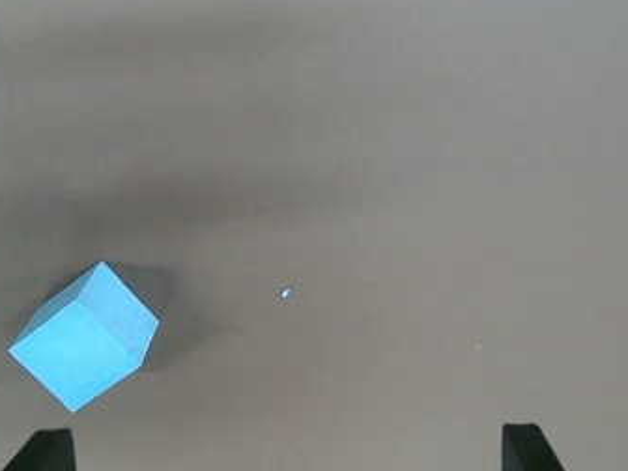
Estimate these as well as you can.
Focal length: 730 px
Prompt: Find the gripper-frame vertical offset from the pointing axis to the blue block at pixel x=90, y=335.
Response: 7.5 cm down

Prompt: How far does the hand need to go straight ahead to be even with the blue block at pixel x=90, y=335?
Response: roughly 28.6 cm

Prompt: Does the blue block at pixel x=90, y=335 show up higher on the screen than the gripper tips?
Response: yes

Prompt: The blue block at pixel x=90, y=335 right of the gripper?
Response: no

